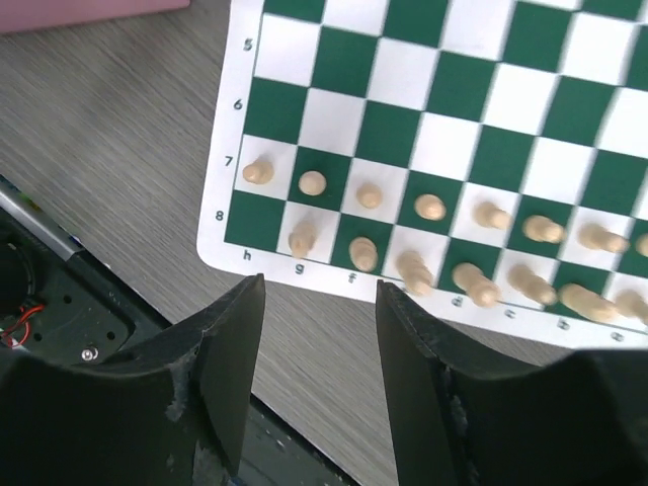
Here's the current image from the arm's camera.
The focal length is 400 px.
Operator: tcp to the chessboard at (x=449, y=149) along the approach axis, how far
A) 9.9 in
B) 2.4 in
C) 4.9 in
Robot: C
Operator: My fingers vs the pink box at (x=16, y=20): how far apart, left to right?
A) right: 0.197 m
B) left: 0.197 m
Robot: B
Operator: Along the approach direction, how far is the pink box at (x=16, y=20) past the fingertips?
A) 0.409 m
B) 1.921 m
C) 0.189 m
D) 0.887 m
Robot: C
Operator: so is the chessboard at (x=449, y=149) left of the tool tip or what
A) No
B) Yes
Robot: A
